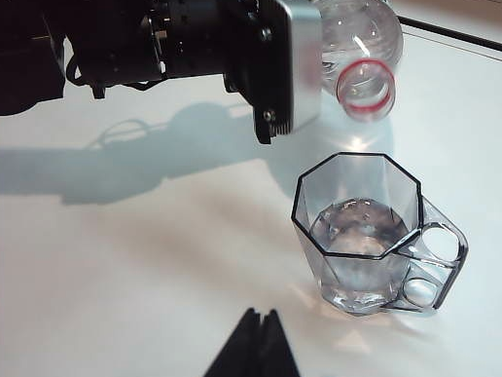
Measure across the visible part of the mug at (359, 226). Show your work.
Actual size ≈ 13.1 cm
Opposite edges: (311, 169), (430, 310)
Apparent size = √((430 - 311)² + (310 - 169)²) = 185 px
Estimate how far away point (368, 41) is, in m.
0.25
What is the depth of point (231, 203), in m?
0.40
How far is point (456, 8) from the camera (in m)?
0.56
